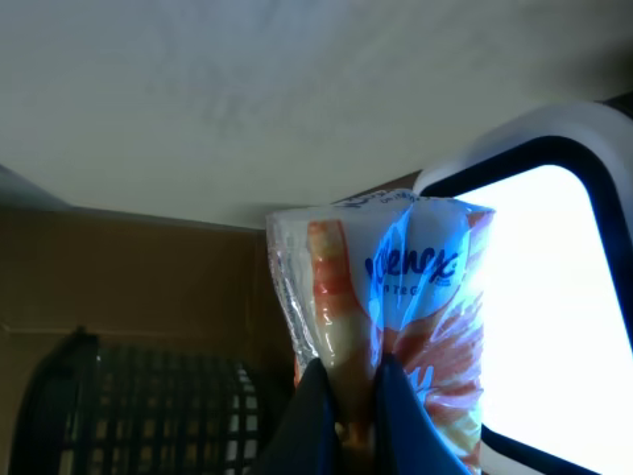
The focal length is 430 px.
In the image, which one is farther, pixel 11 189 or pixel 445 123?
pixel 11 189

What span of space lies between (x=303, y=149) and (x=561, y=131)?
22.2cm

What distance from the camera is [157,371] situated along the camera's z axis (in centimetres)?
56.4

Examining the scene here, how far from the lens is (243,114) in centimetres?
24.7

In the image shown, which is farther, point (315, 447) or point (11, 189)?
point (11, 189)

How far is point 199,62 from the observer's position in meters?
0.188

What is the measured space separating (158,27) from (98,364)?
49.2cm

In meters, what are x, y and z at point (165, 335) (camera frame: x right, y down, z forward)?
(-0.283, 0.185, 0.827)

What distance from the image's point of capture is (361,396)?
8.3 centimetres

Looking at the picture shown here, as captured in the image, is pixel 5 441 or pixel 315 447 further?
pixel 5 441

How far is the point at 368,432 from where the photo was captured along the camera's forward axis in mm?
82

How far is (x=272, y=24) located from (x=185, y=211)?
63.9cm

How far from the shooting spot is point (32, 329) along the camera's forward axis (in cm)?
76.8

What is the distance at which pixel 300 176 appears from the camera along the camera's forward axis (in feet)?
1.281

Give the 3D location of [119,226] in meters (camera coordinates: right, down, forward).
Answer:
(-0.368, -0.021, 0.828)

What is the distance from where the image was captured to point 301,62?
0.585 feet

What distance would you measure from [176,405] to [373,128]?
41.3 centimetres

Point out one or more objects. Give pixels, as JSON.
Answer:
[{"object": "small clear-wrapped tissue pack", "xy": [389, 297]}, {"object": "white scanner", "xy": [561, 304]}]
